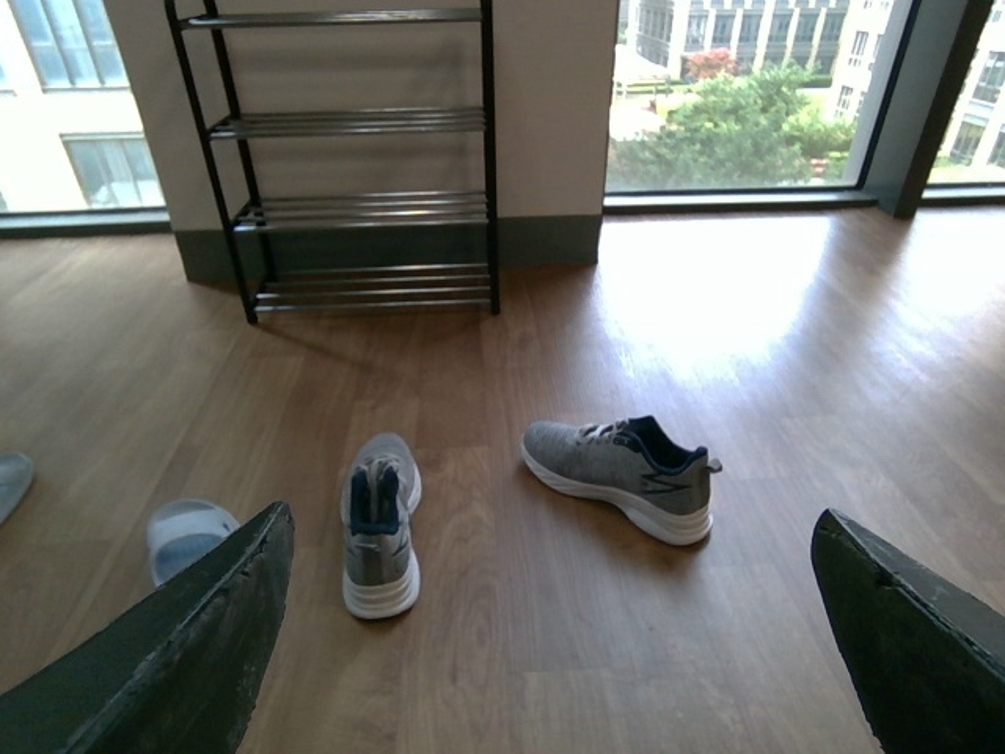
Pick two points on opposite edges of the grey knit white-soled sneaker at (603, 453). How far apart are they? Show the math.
Real span: about 24.9 cm
Endpoints: (538, 422), (708, 503)
Span in pixels = sqrt((708 - 538)^2 + (503 - 422)^2) = 188 px
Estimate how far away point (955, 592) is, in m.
0.076
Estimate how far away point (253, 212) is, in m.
1.322
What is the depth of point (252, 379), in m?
1.074
